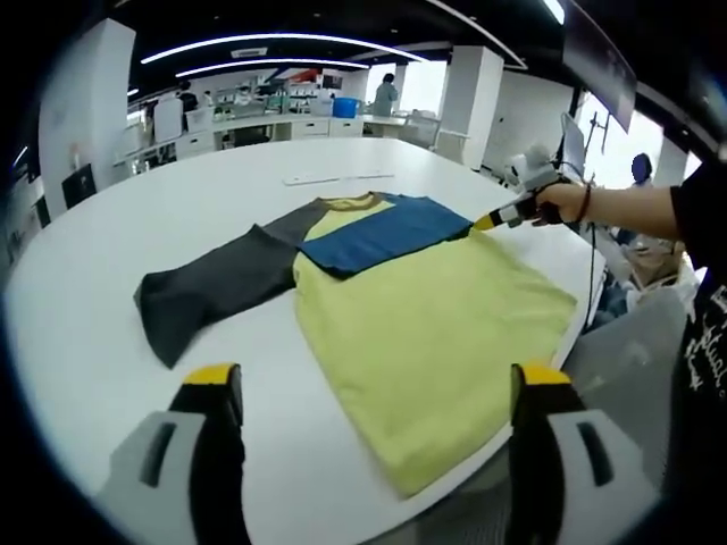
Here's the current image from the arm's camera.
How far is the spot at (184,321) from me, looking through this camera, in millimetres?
Somewhere near 188 mm.

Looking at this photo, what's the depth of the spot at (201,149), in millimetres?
The camera is 1596 mm from the spot at (201,149).

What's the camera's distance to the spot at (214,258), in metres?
Depth: 0.276 m.

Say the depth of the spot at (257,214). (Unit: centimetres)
The spot at (257,214) sits about 38.7 cm away.

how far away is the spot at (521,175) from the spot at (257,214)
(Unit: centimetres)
Roughly 45.8 cm.

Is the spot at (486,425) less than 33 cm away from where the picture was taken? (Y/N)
Y.

